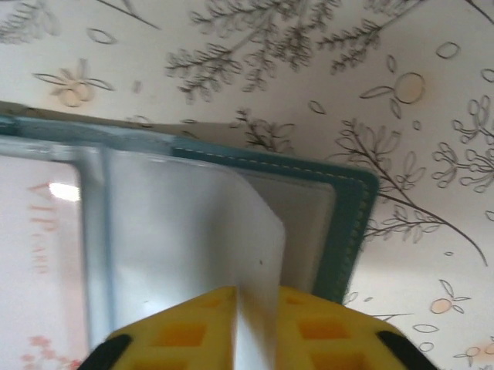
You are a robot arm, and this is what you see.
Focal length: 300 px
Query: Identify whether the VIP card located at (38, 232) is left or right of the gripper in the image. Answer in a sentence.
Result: It's left for the VIP card located at (38, 232).
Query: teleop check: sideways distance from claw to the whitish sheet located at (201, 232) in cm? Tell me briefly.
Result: 1.6 cm to the left, approximately.
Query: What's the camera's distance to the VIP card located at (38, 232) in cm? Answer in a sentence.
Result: I'd estimate 8.8 cm.
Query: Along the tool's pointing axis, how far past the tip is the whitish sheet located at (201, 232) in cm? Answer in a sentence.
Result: The whitish sheet located at (201, 232) is 1.1 cm ahead.
